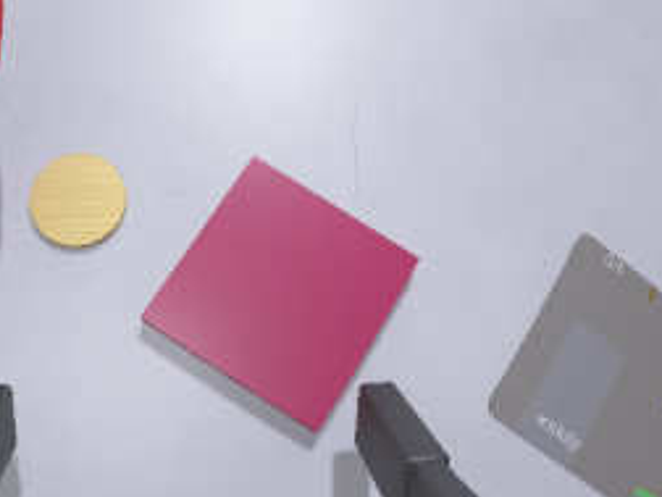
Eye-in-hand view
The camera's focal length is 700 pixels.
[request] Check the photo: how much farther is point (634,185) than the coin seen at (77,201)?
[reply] 31 millimetres.
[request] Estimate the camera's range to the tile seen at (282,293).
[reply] 153 millimetres.
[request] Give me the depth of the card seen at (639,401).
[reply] 167 millimetres.
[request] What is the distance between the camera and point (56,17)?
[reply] 167 millimetres.
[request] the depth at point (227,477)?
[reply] 146 millimetres.
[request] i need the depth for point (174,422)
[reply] 147 millimetres.
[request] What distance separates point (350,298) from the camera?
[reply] 155 millimetres.
